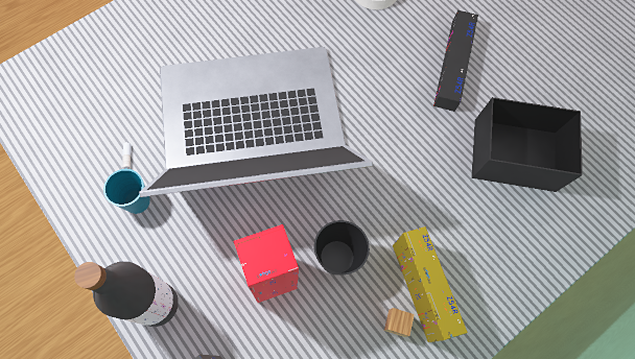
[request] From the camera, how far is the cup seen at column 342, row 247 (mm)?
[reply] approx. 871 millimeters
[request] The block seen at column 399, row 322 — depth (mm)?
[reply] approx. 800 millimeters
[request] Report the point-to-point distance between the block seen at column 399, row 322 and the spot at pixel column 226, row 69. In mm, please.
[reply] approx. 587 millimeters
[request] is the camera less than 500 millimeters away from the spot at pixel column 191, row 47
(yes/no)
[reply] no
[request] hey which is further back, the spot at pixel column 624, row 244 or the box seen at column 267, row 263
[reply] the spot at pixel column 624, row 244
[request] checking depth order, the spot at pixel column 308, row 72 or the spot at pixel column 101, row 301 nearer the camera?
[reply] the spot at pixel column 101, row 301
